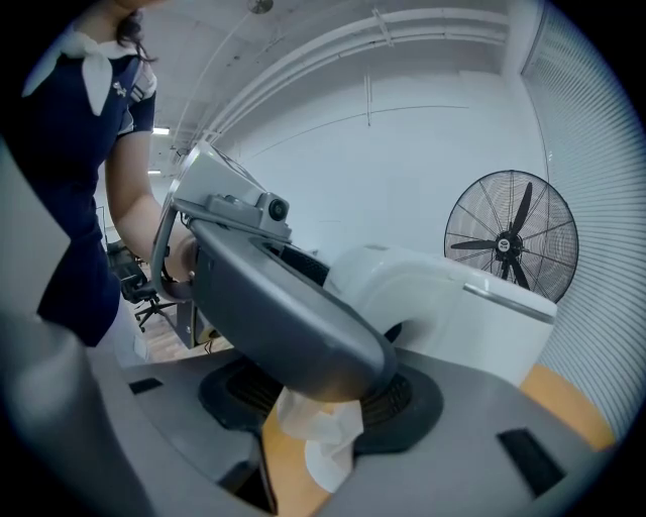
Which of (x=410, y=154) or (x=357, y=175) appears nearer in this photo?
(x=410, y=154)

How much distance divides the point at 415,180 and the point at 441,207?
0.953 feet

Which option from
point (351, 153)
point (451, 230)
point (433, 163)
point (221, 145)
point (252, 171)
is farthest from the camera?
point (221, 145)

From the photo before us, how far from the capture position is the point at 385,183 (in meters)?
1.140

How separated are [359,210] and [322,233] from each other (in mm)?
466

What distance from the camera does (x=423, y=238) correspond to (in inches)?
41.69

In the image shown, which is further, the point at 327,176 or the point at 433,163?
the point at 327,176

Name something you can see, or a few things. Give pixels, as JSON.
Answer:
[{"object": "crumpled white scrap", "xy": [315, 440]}]

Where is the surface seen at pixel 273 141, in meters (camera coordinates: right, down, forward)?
(-0.685, -1.614, 1.706)

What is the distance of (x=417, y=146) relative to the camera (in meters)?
0.921

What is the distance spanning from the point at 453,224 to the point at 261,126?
2696 millimetres

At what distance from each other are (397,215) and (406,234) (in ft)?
0.566

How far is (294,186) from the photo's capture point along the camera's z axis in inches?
65.42

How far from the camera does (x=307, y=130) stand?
4.634 feet

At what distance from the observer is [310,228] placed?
1.662m

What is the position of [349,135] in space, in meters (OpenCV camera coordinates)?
(0.248, -1.182, 1.194)

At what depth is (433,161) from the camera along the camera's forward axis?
885 millimetres

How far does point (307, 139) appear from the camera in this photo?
143.9 cm
